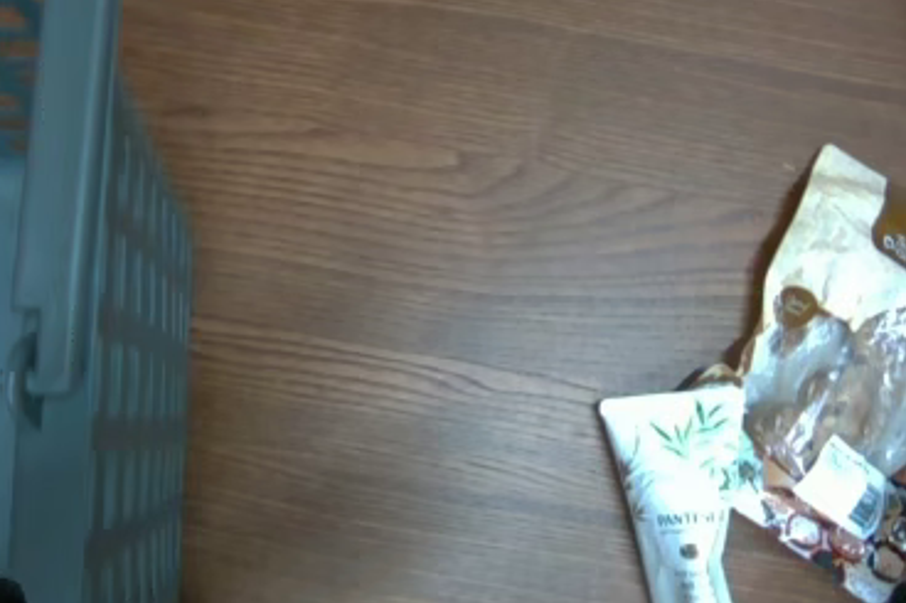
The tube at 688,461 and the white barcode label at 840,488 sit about 8.7 cm from each other.
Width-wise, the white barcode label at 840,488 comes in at 4.6 cm.
